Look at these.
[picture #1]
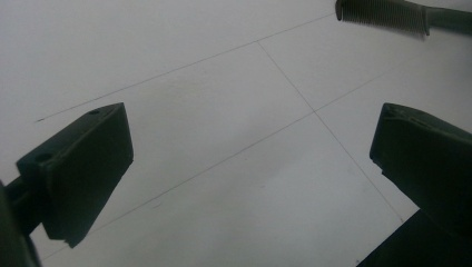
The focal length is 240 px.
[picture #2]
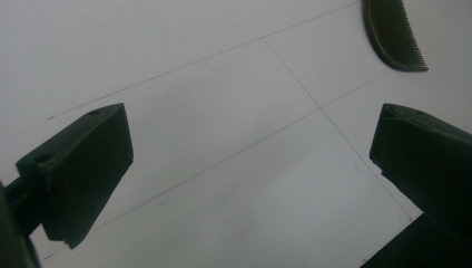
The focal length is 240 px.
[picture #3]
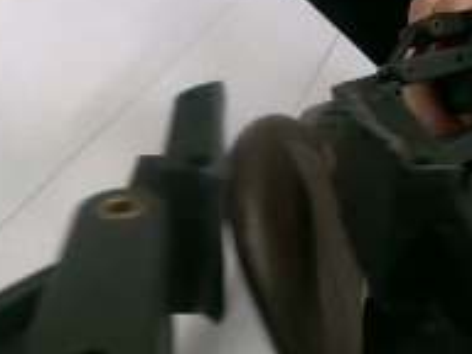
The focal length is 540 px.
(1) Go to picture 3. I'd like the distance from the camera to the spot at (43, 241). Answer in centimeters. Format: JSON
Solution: {"answer_cm": 24.4}
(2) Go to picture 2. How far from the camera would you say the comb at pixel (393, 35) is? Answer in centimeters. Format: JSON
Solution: {"answer_cm": 25.4}
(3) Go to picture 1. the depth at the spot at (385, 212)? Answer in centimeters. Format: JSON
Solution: {"answer_cm": 18.1}
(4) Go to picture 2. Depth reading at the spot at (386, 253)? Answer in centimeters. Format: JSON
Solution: {"answer_cm": 16.3}
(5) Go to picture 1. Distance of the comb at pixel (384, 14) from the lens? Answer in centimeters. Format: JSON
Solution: {"answer_cm": 28.1}
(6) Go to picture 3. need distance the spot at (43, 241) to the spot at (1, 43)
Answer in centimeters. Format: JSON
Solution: {"answer_cm": 11.5}
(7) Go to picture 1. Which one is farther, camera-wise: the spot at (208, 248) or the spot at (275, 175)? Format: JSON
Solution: {"answer": "spot at (275, 175)"}
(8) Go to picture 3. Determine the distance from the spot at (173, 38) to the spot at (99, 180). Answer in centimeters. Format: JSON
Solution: {"answer_cm": 13.9}
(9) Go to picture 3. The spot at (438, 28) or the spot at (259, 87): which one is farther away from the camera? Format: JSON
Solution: {"answer": "spot at (259, 87)"}
